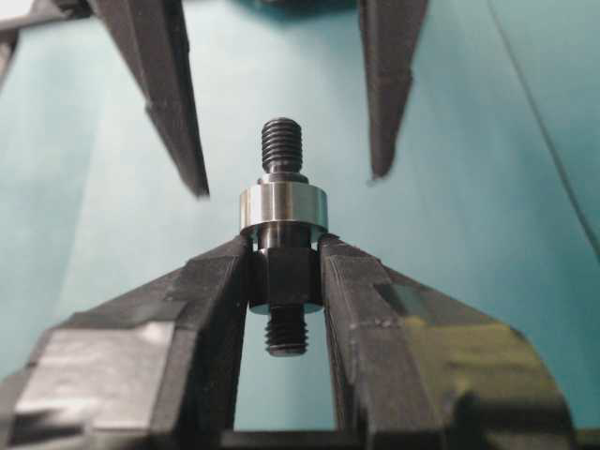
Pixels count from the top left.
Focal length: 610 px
Seen from the camera, the dark threaded shaft seen at (282, 145) lies at a depth of 16.6 centimetres.
From the camera's viewpoint, the farther of the spot at pixel (216, 157) and the silvery washer seen at (283, 208) is the spot at pixel (216, 157).
Depth comparison of the spot at pixel (425, 161) and the spot at pixel (257, 359): the farther is the spot at pixel (425, 161).
Of the spot at pixel (88, 216) and the spot at pixel (281, 285), nearest the camera position is the spot at pixel (281, 285).
From the look of it, the spot at pixel (570, 81) is 44.9 centimetres from the camera.
The distance of the dark threaded shaft seen at (282, 145) from the silvery washer seen at (283, 208) is about 1.9 centimetres.
The distance between the camera and the spot at pixel (457, 140) comes out to 43.0 centimetres.
